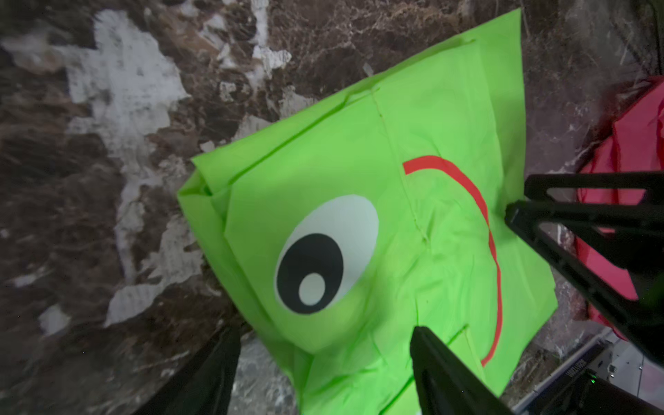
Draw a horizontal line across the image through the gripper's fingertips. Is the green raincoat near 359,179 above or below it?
above
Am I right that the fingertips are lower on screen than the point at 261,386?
no
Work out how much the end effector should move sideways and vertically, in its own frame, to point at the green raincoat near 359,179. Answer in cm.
right by 1.6, up by 4.9
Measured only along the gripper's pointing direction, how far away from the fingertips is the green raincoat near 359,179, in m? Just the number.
0.041
